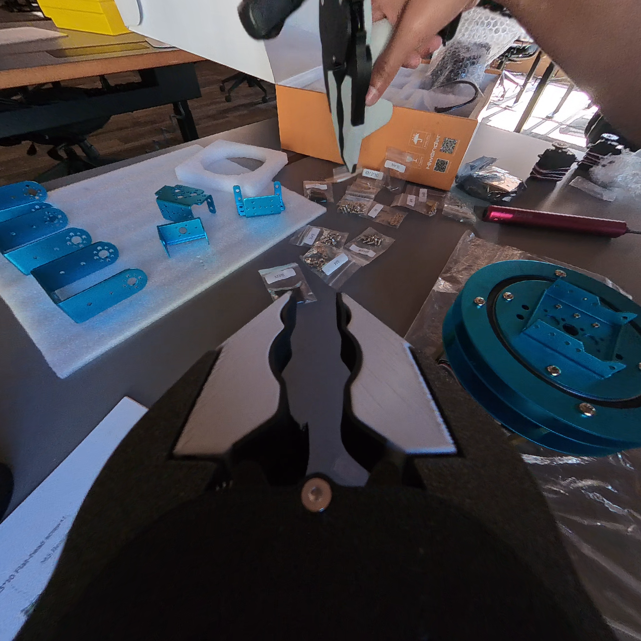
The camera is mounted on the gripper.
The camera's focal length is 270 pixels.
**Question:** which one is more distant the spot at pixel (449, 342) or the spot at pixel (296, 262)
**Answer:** The spot at pixel (296, 262).

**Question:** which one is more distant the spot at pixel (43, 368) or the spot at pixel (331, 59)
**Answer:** The spot at pixel (331, 59).

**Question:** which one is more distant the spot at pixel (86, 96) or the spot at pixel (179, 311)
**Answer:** The spot at pixel (86, 96).

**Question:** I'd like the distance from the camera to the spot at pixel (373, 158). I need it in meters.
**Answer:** About 0.401 m.

